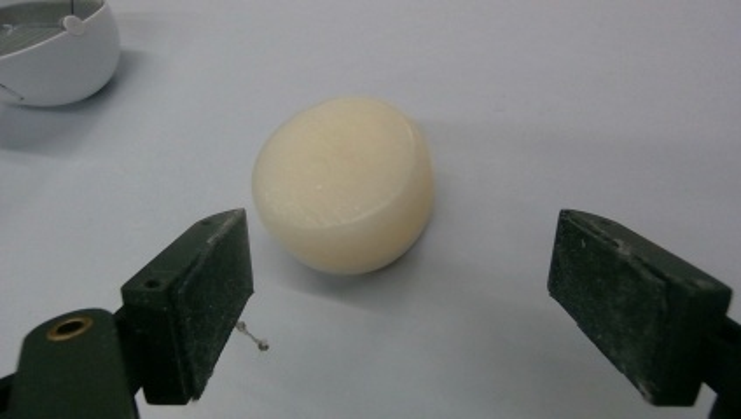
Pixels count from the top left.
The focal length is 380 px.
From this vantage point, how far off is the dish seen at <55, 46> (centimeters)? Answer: 20.2 cm
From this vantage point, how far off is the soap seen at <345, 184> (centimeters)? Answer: 12.5 cm
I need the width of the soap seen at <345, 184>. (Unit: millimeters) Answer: 62 mm
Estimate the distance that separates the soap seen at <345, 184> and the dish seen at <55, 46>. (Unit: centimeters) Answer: 19.4 cm
